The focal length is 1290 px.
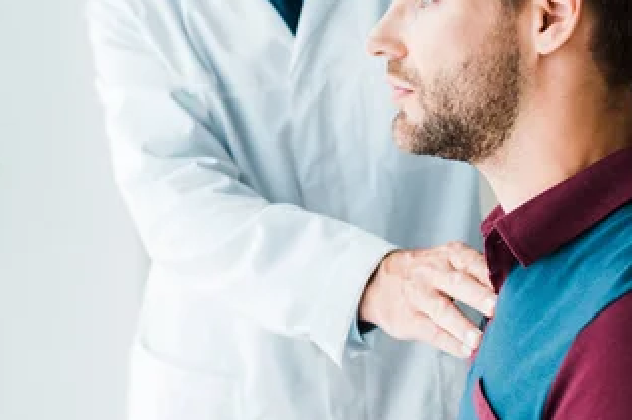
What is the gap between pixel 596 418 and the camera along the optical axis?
88cm

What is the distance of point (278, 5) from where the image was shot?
5.71 ft

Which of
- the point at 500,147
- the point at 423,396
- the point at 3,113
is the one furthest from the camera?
the point at 3,113

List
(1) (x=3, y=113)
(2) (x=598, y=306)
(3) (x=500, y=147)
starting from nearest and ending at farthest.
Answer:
(2) (x=598, y=306) → (3) (x=500, y=147) → (1) (x=3, y=113)

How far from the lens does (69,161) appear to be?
7.95ft

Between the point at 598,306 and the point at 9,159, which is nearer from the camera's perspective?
the point at 598,306

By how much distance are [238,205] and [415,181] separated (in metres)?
0.28

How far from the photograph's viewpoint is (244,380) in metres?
1.68

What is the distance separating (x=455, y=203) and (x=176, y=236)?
14.8 inches

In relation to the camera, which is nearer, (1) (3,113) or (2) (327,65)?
(2) (327,65)

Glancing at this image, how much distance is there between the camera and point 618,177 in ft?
3.31

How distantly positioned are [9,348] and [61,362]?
4.1 inches

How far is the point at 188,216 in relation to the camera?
5.10 feet

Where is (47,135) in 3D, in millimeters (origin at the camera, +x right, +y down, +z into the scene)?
(-507, -140, 2409)

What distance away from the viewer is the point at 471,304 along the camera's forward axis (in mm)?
1156

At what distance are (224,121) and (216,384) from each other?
343 mm

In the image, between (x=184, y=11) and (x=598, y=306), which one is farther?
(x=184, y=11)

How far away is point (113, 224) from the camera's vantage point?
8.07 ft

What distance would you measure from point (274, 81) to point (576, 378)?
2.84ft

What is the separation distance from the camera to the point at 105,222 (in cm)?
246

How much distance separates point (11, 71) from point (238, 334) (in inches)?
36.5

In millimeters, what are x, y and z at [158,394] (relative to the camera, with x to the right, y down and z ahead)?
(-211, 247, 1728)

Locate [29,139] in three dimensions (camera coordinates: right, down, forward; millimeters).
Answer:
(-540, -132, 2403)
